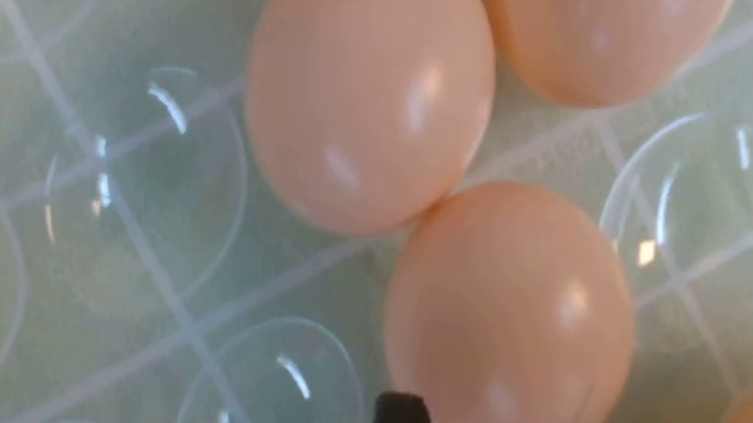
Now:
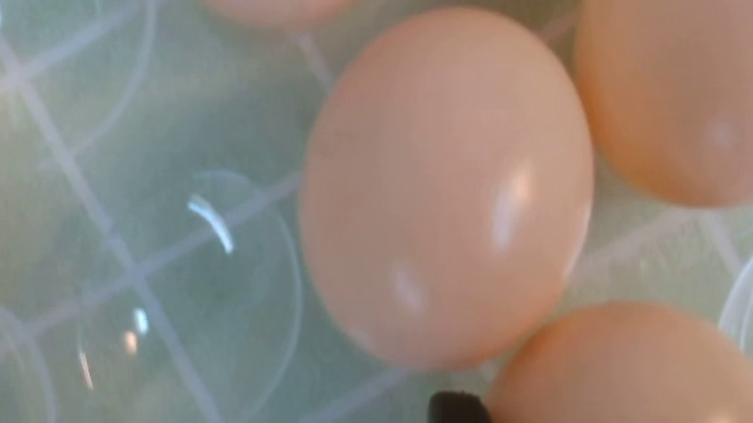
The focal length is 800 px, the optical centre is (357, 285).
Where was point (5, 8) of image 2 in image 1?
out of view
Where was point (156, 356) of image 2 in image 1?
[115, 232]
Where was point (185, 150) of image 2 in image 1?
[144, 50]
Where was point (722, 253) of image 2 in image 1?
[607, 155]
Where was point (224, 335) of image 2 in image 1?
[177, 216]
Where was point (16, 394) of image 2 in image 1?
out of view
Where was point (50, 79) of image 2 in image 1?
out of view
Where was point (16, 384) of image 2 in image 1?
out of view
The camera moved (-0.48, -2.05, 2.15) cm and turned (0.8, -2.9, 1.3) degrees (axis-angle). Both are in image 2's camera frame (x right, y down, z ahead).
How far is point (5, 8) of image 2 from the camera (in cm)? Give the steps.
Same point in image 1: out of view, so can't triangulate
Depth ≈ 14.7 cm
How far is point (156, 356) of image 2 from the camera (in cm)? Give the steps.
Same point in image 1: (115, 232)
Lens distortion: small
Without the rotation = (115, 232) rotated by (-0.8, 2.9, -1.3) degrees = (158, 249)
Shift in y = 249 − 356 = -107 px
Pixels from centre = 249 − 285 = -36 px
Depth = (focal length × move down − pixels from centre × move ahead) ÷ shift = (800 × (-2.05) − (-36) × 2.15) ÷ (-107) = (-1640 − (-77.4)) ÷ (-107) = -1562.6 ÷ (-107) = 14.6 cm
